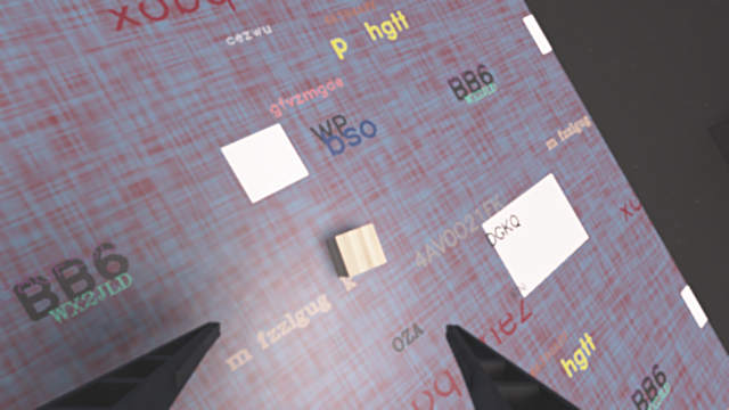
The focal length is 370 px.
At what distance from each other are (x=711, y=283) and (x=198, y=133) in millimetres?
2187

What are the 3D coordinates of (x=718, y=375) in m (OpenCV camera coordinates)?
(0.300, 0.145, 0.310)

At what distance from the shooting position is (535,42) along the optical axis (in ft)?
1.02

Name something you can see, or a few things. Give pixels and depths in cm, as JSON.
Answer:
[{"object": "block", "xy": [355, 252], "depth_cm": 19.4}]

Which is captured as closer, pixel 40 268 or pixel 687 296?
pixel 40 268

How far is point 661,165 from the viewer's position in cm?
165.1

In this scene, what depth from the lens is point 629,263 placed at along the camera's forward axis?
0.30 metres

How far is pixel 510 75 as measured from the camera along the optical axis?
0.959 feet

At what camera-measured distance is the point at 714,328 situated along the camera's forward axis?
61.55 inches

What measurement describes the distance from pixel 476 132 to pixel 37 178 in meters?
0.26

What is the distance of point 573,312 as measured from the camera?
0.879 ft

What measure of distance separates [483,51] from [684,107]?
2.15 metres

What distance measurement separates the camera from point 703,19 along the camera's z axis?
80.47 inches

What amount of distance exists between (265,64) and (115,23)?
7.9 centimetres

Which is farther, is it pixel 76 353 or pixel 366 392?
pixel 366 392

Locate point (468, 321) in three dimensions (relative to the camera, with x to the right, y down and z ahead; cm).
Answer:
(6.7, 7.5, 23.6)

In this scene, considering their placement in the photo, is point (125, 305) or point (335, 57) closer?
point (125, 305)

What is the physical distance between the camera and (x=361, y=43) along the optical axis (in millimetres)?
248
